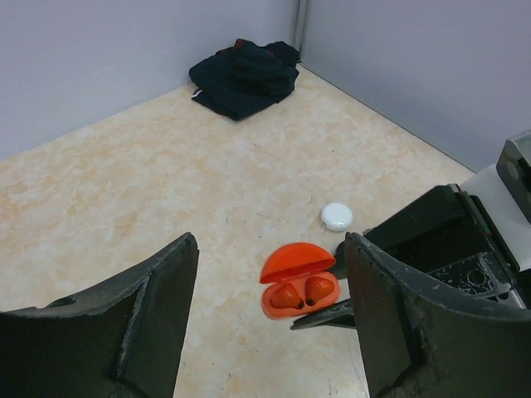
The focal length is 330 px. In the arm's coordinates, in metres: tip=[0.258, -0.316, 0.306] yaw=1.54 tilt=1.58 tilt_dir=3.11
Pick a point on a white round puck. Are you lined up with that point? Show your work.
White round puck: at (336, 216)
Where the gripper would land if lowered straight down: (257, 381)
Error right in the picture ≈ 0.113 m
Error up in the picture ≈ 0.223 m
Picture right, in the arm's axes = (cos(yaw), sin(yaw)) = (cos(1.54), sin(1.54)) = (0.031, 1.000)
Picture up, in the arm's axes = (-sin(yaw), cos(yaw)) = (-1.000, 0.031)
Move = error right × picture right + error up × picture up = 0.113 × (0.031, 1.000) + 0.223 × (-1.000, 0.031) = (-0.219, 0.120) m
New position = tip + move = (0.258, -0.316) + (-0.219, 0.120) = (0.039, -0.196) m
Distance to move = √((-0.219)² + 0.120²) = 0.250 m
Lined up (within 0.02 m)? 0.250 ≥ 0.02, so no
